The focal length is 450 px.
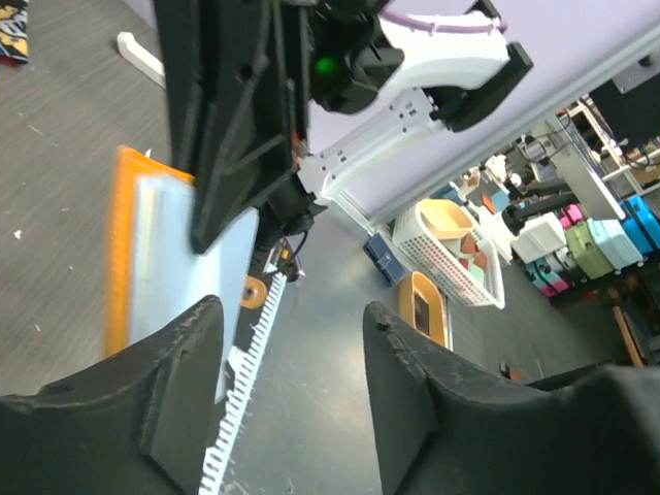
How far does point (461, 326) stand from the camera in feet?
10.72

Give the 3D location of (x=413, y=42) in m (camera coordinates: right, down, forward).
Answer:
(0.069, -0.173, 0.382)

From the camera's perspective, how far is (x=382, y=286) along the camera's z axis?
0.94m

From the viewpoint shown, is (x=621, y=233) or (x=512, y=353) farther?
(x=621, y=233)

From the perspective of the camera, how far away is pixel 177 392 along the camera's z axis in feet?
0.28

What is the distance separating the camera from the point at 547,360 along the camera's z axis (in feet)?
13.90

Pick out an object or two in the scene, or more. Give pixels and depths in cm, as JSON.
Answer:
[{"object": "card holder", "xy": [158, 258], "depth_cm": 15.8}]

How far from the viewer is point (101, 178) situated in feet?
1.83

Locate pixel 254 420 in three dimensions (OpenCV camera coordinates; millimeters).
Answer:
(-96, 217, 551)

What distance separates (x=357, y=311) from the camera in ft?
2.71

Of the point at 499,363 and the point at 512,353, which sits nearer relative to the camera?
the point at 499,363

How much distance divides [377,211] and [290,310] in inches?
16.24

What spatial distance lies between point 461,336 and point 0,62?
3.10 m

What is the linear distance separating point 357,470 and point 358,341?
21.5 centimetres

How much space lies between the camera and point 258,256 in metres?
0.69

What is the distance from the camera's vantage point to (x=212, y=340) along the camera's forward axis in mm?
121

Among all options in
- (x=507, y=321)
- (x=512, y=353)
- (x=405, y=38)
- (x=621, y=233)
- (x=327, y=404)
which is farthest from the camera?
(x=621, y=233)

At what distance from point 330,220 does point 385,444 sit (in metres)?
0.82
